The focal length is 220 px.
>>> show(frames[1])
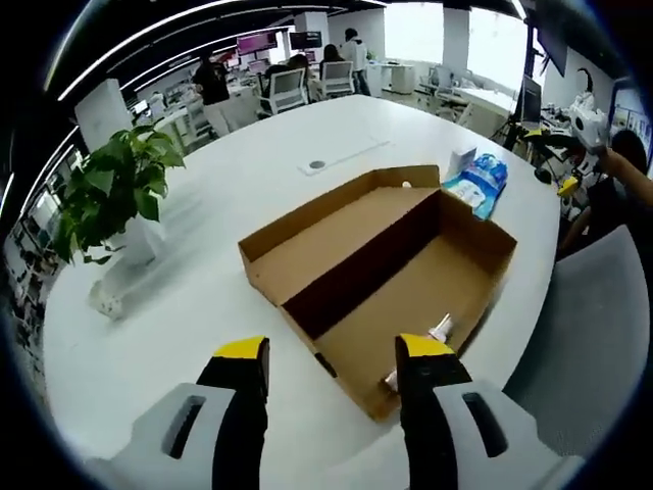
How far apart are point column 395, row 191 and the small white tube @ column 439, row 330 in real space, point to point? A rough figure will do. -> About 25 centimetres
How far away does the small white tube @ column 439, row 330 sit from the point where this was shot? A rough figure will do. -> About 23 centimetres
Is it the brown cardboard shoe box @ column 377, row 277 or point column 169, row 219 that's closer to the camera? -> The brown cardboard shoe box @ column 377, row 277
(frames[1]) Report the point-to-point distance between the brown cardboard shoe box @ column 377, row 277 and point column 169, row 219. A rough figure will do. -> About 54 centimetres
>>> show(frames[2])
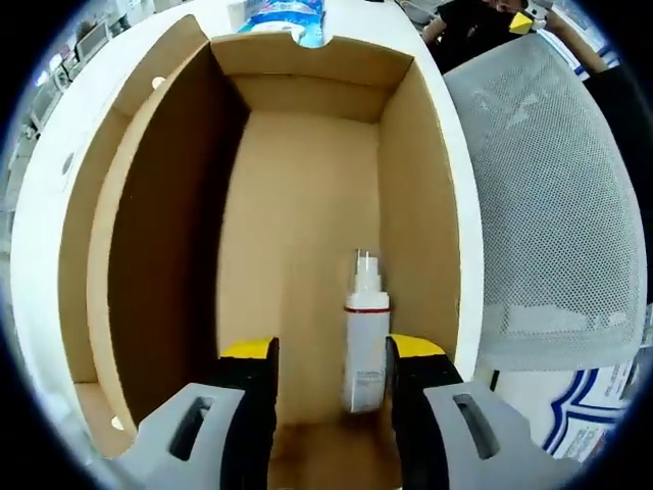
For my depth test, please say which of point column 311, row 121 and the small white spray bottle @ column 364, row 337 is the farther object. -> Point column 311, row 121
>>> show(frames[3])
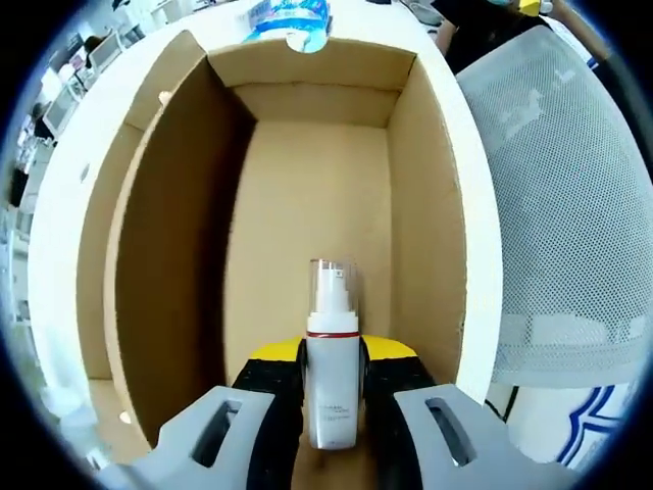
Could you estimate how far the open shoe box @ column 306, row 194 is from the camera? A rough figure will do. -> About 16 centimetres
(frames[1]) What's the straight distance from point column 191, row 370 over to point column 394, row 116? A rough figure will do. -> About 99 centimetres
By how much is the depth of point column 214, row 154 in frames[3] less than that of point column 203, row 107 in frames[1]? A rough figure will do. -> 179 centimetres
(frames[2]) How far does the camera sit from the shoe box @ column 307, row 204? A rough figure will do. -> About 16 centimetres
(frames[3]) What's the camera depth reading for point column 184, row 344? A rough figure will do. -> About 10 centimetres
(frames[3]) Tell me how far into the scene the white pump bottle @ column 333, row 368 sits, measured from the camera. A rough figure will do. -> About 10 centimetres
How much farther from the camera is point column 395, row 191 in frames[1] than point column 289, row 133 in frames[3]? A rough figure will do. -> 20 centimetres
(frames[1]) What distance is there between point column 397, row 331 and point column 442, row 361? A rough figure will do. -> About 20 centimetres
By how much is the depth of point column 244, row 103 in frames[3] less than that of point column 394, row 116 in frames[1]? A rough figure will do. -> 60 centimetres
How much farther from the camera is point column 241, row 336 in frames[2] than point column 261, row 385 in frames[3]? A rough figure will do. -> 8 centimetres
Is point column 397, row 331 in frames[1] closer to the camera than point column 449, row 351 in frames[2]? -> No
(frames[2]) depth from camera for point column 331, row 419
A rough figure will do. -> About 14 centimetres
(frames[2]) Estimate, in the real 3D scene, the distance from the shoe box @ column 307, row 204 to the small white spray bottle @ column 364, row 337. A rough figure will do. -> About 10 centimetres
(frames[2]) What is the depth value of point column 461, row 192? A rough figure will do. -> About 20 centimetres
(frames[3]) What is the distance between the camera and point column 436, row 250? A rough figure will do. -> About 9 centimetres
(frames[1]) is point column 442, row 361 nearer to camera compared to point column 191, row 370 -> Yes
